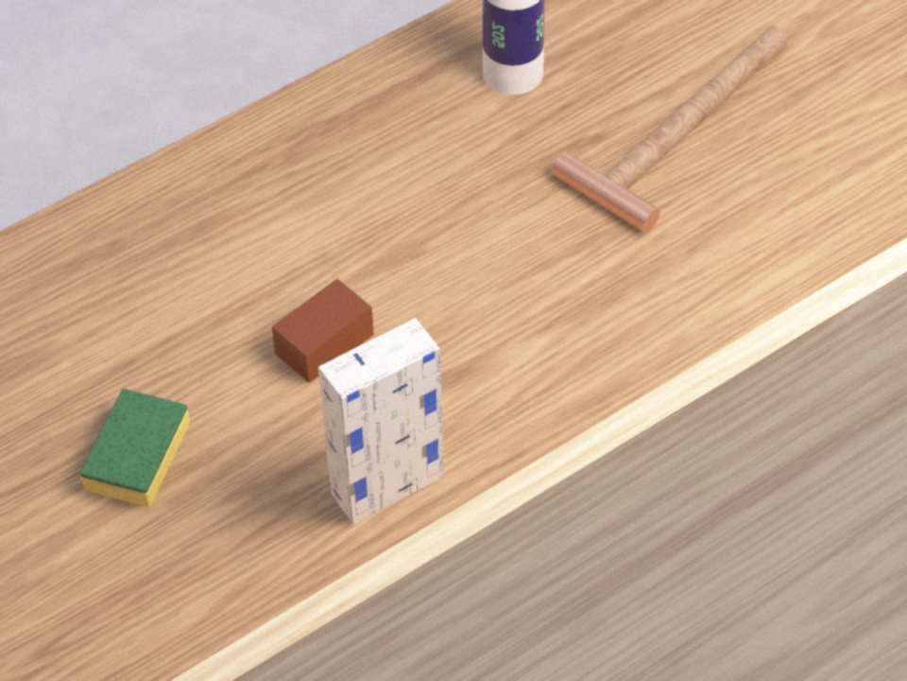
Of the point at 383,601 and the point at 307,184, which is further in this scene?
the point at 307,184

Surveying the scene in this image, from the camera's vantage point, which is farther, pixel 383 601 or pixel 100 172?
pixel 100 172

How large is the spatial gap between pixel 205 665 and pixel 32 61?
240.0cm

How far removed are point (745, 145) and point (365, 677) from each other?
3.241 ft

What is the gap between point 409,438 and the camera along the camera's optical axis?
192.6 centimetres

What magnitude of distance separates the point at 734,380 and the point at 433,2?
89.94 inches

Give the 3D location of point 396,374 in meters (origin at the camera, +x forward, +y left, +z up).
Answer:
(1.847, 0.046, -0.027)

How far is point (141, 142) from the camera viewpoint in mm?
3455

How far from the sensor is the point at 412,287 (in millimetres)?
2130

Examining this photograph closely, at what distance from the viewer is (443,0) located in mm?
3631

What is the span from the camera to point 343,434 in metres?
1.872

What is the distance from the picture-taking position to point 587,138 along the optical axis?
7.350ft

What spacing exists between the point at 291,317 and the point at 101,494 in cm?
23.0

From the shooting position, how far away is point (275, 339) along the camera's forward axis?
206.3 centimetres

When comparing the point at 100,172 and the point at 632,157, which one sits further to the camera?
the point at 100,172

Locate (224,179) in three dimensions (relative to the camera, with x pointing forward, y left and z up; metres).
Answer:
(2.215, 0.219, 0.154)

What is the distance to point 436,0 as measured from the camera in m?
3.631
